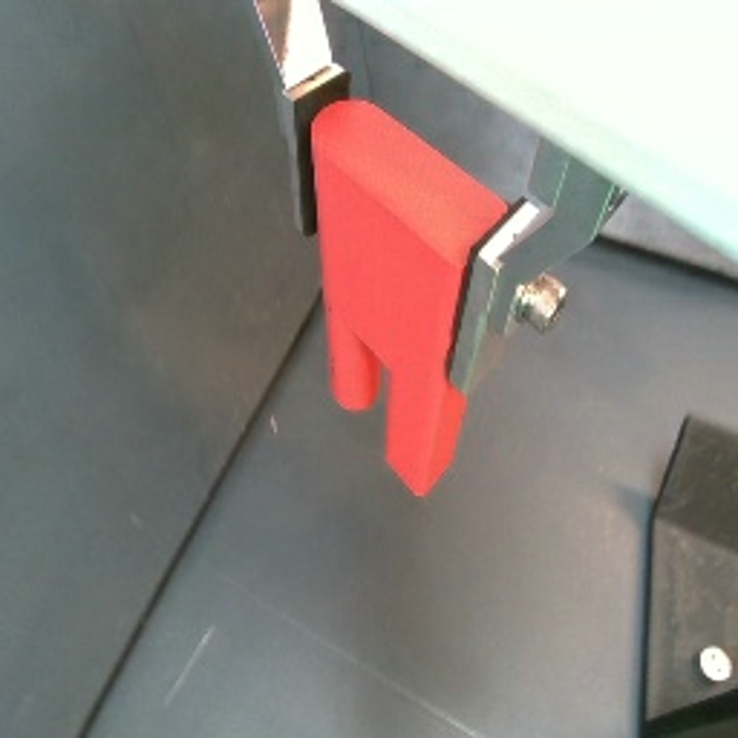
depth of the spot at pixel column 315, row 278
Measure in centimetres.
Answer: 29.2
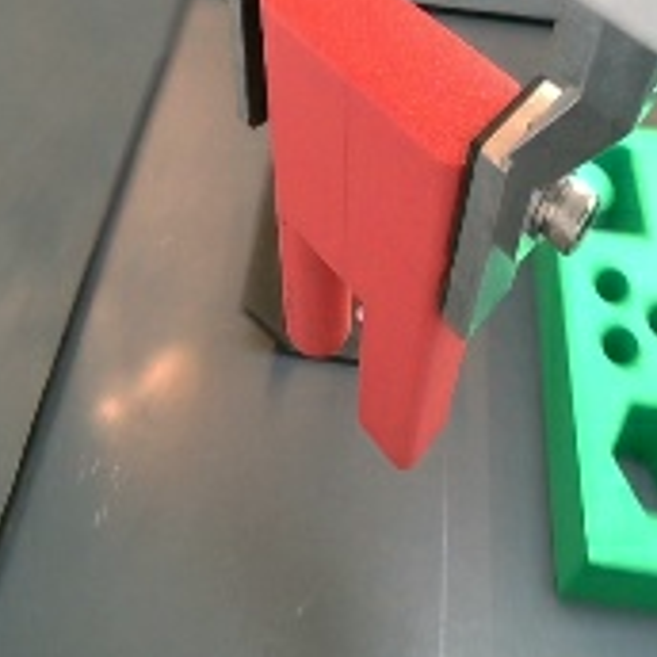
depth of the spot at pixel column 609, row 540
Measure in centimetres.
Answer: 28.7
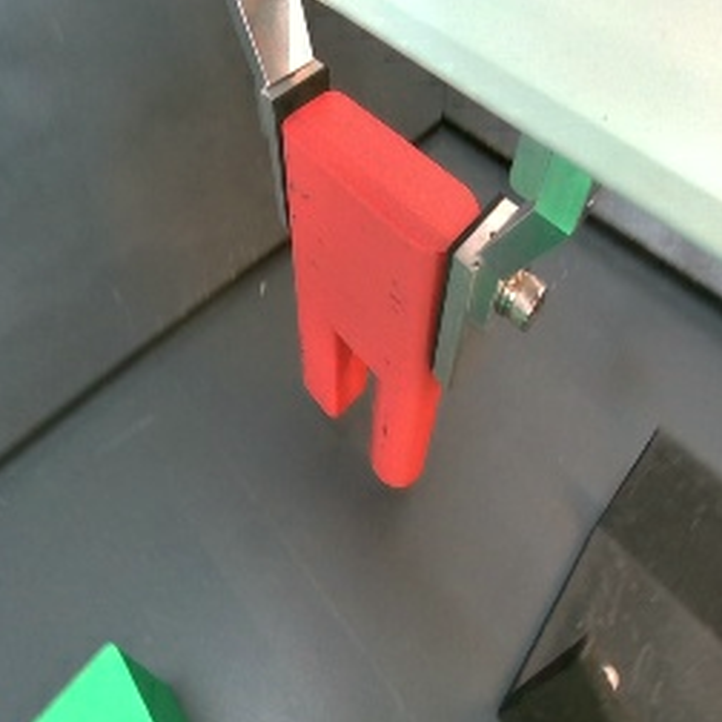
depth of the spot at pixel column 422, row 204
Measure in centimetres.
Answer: 11.6
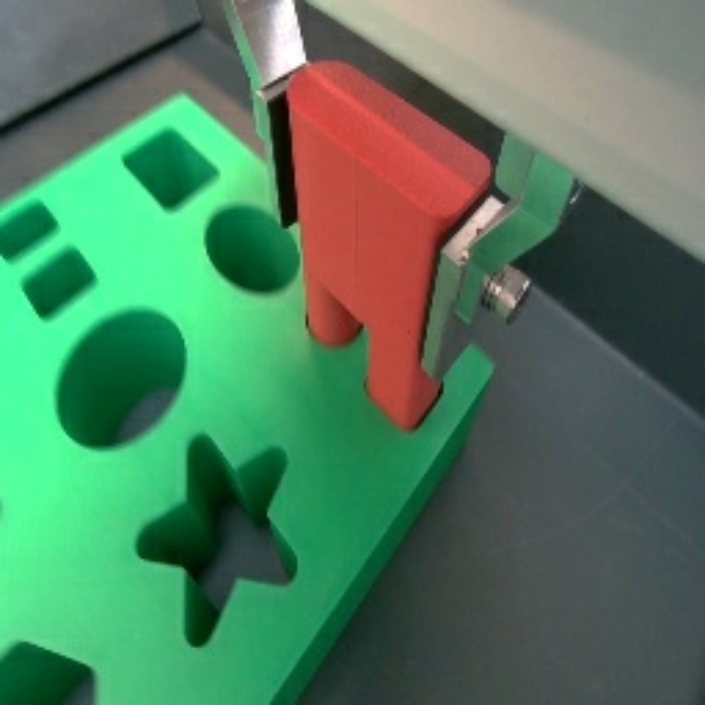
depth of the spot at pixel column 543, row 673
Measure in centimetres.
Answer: 17.4
